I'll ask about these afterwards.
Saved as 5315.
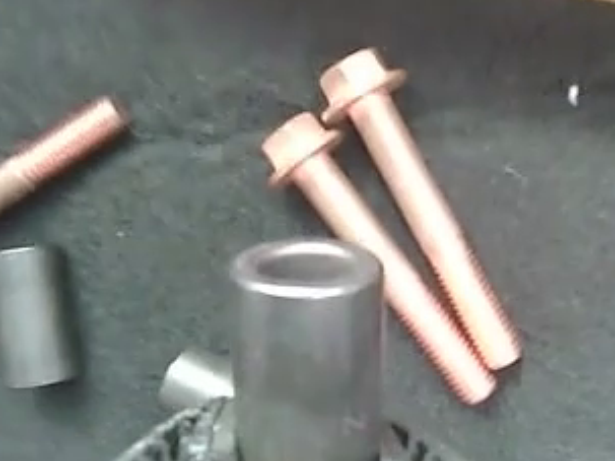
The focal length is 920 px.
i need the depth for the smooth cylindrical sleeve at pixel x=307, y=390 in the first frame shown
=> 11.6cm
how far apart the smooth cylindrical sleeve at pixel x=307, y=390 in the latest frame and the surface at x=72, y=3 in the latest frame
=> 15.9cm
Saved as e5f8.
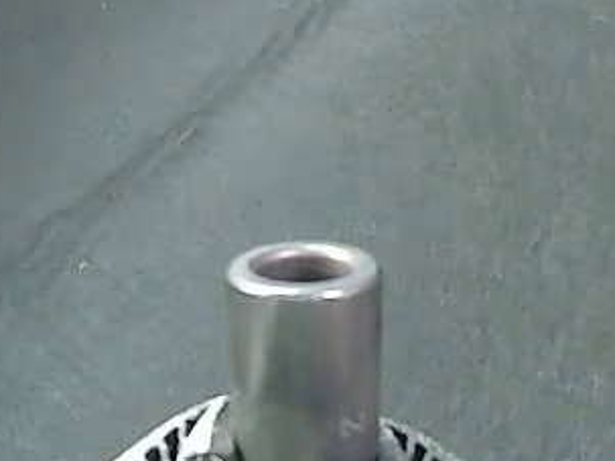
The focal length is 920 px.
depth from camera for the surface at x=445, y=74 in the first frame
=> 21.6cm
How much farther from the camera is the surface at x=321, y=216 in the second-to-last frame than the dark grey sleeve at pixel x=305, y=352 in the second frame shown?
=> 11.2cm
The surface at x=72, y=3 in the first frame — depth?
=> 24.1cm
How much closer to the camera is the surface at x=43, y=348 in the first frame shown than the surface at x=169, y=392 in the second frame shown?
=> 3.8cm
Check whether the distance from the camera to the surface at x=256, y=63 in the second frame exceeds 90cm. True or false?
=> false
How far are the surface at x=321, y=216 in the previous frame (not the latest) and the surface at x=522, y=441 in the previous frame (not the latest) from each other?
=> 7.2cm
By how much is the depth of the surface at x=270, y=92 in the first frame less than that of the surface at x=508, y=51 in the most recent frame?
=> 12.3cm
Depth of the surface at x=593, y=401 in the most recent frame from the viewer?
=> 26.1cm
